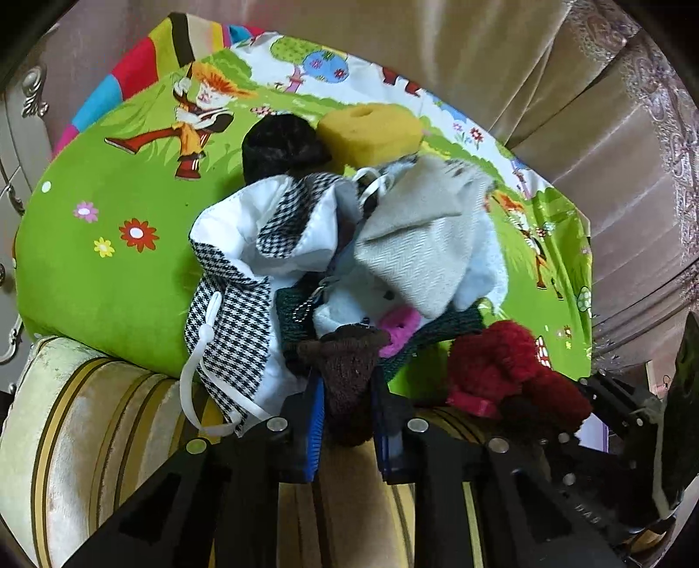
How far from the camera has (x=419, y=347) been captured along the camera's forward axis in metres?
0.210

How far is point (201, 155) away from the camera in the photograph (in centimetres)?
21.5

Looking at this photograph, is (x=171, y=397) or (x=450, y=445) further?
(x=171, y=397)

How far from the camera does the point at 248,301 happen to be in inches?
4.98

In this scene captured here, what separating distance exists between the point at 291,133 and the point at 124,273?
0.148 metres

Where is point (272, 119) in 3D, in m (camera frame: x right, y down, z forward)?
(-0.049, -0.126, 0.150)

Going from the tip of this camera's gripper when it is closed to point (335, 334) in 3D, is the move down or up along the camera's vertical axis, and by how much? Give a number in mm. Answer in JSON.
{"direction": "up", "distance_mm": 20}

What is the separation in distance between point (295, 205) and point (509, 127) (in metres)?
0.720

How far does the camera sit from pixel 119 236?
143 mm

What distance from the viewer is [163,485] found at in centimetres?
4.7

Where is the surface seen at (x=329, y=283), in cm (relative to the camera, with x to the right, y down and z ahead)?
(-0.9, -1.1, 15.5)

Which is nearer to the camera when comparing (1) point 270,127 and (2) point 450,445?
(2) point 450,445

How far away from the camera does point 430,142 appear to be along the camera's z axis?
44.8cm

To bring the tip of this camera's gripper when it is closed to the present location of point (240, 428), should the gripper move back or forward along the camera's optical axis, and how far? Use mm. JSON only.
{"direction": "back", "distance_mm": 26}

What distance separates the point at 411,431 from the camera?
7.4cm

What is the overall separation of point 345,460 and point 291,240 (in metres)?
0.105

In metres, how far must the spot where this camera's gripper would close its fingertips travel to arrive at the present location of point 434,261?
0.072

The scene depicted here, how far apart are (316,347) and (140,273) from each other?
0.139 meters

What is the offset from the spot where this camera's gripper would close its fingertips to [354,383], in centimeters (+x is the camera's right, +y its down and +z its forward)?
(0.5, 0.0, -2.0)

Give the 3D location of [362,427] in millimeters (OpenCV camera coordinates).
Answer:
(8, 54, 106)

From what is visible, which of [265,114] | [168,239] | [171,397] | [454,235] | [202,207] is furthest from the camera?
[265,114]

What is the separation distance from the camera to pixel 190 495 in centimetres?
4.5

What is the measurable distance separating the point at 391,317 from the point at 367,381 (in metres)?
0.056

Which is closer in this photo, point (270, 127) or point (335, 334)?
point (335, 334)

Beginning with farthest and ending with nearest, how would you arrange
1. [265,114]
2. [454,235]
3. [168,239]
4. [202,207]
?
1. [265,114]
2. [202,207]
3. [168,239]
4. [454,235]

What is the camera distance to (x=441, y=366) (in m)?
0.215

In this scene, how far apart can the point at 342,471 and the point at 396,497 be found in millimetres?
29
